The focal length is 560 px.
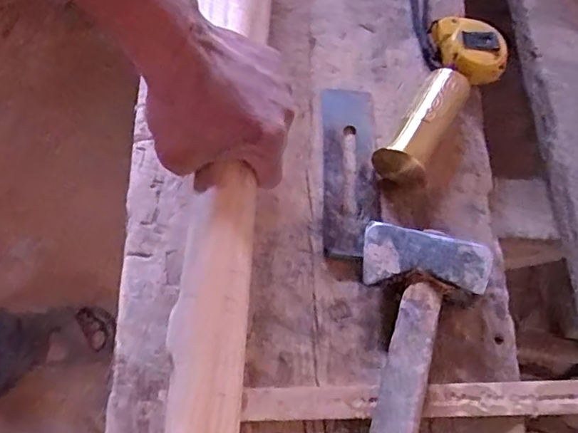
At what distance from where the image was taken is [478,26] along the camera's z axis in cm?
49.9

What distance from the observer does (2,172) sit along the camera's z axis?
1.281 metres

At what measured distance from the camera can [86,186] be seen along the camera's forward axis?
1.289 metres

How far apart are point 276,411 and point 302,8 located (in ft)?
1.200

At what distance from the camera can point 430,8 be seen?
56.1 cm

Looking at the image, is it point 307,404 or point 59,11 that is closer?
point 307,404

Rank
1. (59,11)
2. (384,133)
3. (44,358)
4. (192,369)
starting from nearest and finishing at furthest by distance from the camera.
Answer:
(192,369), (384,133), (44,358), (59,11)

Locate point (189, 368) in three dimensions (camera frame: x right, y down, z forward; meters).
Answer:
(-0.060, 0.092, 0.338)

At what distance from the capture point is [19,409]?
0.996 meters

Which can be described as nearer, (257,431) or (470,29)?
(257,431)

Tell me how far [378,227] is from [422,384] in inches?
4.70

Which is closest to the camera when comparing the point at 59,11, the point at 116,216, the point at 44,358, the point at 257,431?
the point at 257,431

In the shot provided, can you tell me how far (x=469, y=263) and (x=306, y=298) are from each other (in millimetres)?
123

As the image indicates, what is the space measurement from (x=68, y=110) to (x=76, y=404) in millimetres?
713

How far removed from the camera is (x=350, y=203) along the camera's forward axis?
0.454 metres

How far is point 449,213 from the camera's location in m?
0.462

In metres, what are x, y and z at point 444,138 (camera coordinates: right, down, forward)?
(0.131, -0.066, 0.471)

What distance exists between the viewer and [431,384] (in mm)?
401

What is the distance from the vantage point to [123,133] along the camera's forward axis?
4.387ft

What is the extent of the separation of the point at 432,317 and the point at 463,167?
0.477 feet

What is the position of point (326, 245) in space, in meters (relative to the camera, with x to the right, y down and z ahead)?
(0.030, 0.023, 0.441)

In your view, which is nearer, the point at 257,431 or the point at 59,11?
the point at 257,431
